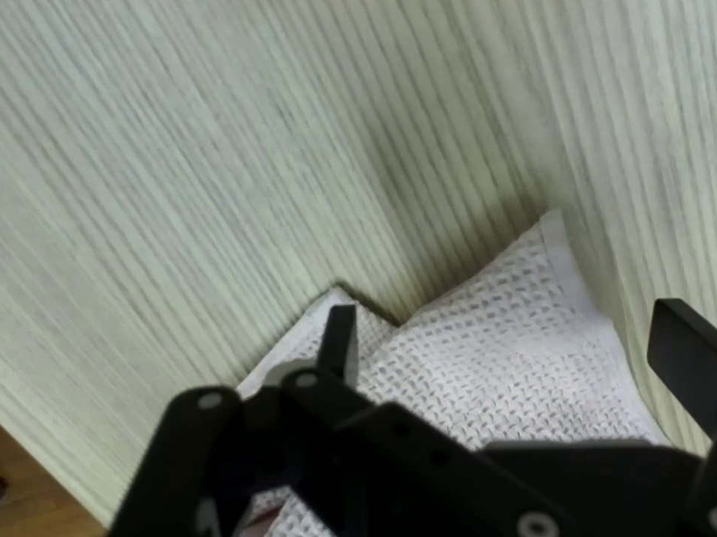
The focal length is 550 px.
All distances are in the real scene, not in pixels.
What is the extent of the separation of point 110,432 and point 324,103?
18.4cm

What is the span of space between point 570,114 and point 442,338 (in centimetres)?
9.2

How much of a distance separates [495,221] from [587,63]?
60 mm

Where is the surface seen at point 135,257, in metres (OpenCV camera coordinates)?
(-0.086, -0.004, 0.220)

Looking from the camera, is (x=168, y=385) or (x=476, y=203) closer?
(x=476, y=203)

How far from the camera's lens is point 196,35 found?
0.592 ft

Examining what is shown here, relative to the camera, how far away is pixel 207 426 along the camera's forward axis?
0.103 metres

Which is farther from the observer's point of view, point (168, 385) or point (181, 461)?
point (168, 385)

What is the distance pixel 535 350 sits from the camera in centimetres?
20.9

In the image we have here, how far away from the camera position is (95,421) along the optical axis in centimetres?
26.0

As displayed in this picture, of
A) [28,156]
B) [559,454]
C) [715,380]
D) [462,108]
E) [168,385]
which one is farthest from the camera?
[168,385]

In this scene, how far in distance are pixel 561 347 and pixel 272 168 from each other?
0.421ft

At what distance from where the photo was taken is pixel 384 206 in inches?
7.86

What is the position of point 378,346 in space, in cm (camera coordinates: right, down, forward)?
(0.8, 3.1, 21.7)

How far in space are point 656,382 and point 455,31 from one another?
164 millimetres

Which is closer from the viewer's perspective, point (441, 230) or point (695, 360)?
point (695, 360)

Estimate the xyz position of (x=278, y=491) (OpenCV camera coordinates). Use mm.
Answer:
(-32, 92, 229)

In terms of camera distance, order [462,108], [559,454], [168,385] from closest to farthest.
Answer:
[559,454]
[462,108]
[168,385]

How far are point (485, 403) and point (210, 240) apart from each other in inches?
4.99

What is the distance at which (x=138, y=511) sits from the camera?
0.279ft

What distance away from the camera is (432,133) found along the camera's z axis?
185mm

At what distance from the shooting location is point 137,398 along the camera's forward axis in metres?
0.252

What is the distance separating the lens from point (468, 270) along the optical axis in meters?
0.208
